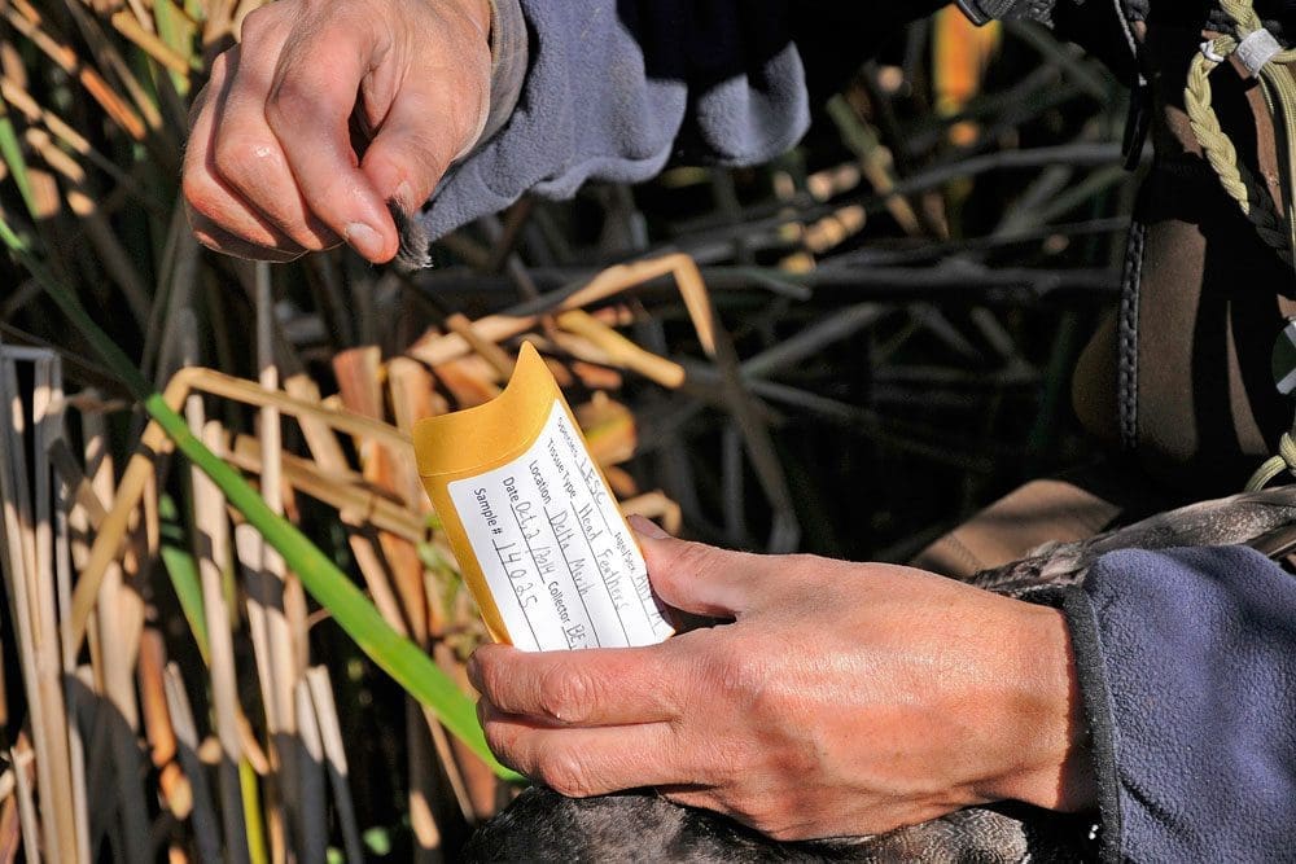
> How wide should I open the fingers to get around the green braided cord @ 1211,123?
0.3 inches
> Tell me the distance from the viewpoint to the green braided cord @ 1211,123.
19.0 inches
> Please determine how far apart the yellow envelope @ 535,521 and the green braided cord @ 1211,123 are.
8.9 inches
